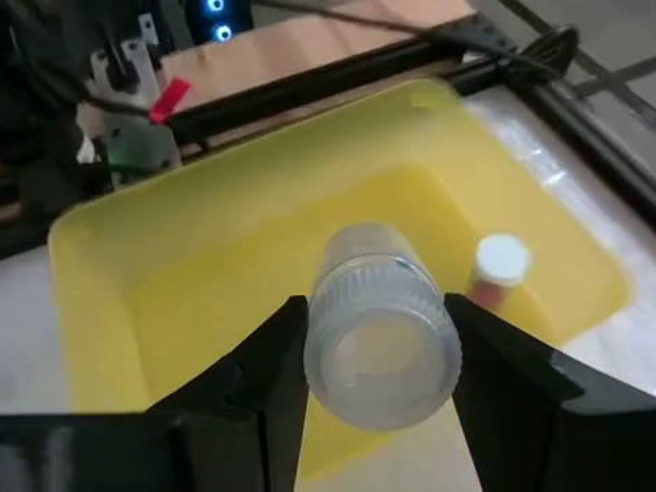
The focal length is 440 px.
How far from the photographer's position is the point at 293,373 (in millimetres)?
78

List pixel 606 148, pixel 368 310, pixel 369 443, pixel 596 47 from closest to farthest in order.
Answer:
pixel 368 310 < pixel 369 443 < pixel 606 148 < pixel 596 47

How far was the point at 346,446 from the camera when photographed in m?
0.232

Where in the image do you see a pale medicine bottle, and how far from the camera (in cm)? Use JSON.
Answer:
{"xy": [384, 343], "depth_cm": 8.7}

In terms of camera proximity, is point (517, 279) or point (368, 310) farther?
point (517, 279)

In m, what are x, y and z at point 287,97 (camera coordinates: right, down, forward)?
(-0.032, -0.118, 0.354)

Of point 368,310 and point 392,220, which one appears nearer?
point 368,310

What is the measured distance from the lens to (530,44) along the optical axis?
13.89 inches

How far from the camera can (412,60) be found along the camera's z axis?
373 millimetres

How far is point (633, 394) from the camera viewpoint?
6.0 centimetres

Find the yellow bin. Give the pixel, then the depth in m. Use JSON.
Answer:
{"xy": [250, 233], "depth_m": 0.308}

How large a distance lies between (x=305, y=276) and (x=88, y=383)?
0.432ft

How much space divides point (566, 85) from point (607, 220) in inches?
4.91

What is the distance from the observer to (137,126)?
1.077 feet

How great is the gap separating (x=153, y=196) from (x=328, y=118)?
118mm

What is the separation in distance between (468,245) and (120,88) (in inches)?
11.12

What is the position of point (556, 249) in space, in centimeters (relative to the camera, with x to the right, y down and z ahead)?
(11.8, 0.2, 22.5)

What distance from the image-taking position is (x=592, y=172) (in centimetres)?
31.7

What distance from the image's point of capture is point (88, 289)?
0.857 feet
